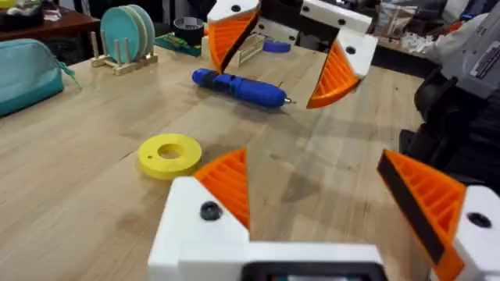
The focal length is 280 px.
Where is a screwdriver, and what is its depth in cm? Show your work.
Location: (238, 87)
Edges: (191, 76), (290, 101)
Size in the image = sqrt((290 - 191)^2 + (101 - 76)^2) = 102 px
Actual size ≈ 22.1 cm
Distance = focal length * actual size / size in the image = 280 * 22.1 / 102 = 60.7 cm
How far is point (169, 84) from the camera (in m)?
0.620
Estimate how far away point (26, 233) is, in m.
0.299
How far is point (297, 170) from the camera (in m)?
0.435
